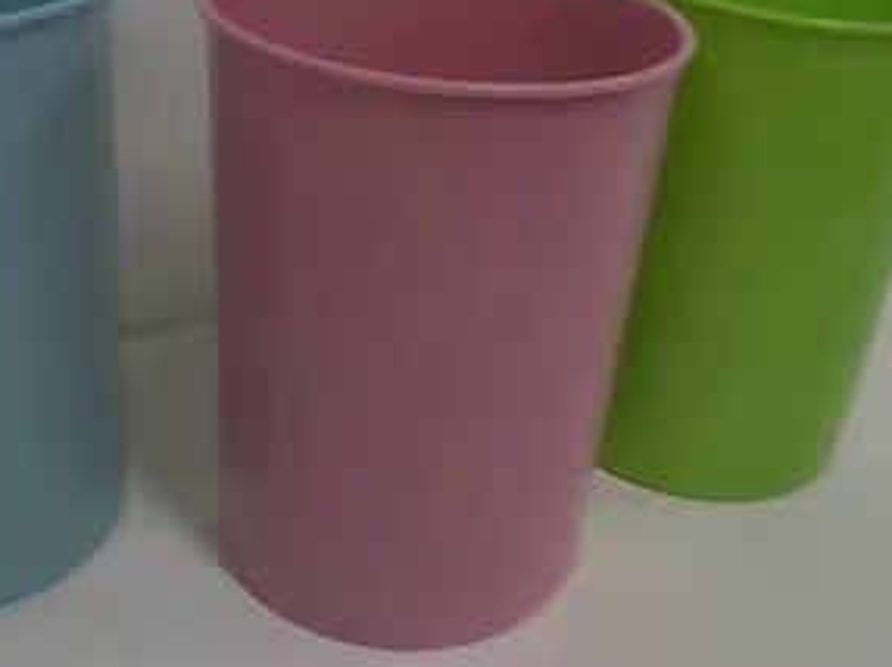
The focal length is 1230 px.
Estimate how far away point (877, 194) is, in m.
0.490
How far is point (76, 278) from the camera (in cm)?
42.3
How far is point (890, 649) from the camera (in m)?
0.485
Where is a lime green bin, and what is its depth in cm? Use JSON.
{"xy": [809, 113], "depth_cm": 45.9}
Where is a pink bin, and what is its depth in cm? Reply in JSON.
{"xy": [428, 232], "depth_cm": 36.5}
